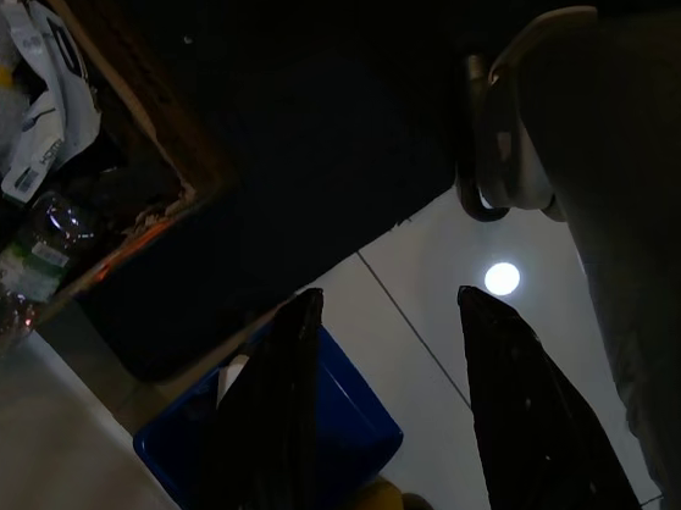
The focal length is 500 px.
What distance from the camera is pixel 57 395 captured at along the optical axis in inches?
23.74

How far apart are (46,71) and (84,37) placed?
4.8 centimetres

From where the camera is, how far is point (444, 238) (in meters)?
0.600

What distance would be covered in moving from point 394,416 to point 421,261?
0.210m

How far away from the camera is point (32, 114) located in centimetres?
40.1

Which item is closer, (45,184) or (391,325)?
(45,184)

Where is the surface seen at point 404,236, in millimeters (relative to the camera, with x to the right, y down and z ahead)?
(78, -23, 604)

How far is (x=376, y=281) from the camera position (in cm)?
62.3

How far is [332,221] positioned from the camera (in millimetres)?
608

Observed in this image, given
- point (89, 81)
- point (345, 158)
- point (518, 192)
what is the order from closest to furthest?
point (518, 192), point (89, 81), point (345, 158)

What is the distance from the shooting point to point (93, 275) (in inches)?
18.60

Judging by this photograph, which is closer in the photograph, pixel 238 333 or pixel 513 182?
pixel 513 182

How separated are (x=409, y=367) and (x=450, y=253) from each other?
15.8 cm

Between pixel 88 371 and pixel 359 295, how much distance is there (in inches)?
14.36

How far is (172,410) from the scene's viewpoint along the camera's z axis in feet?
2.075

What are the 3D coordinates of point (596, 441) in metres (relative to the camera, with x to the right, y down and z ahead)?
(0.035, 0.026, 0.069)

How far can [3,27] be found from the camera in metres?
0.380

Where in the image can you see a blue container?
(331,442)
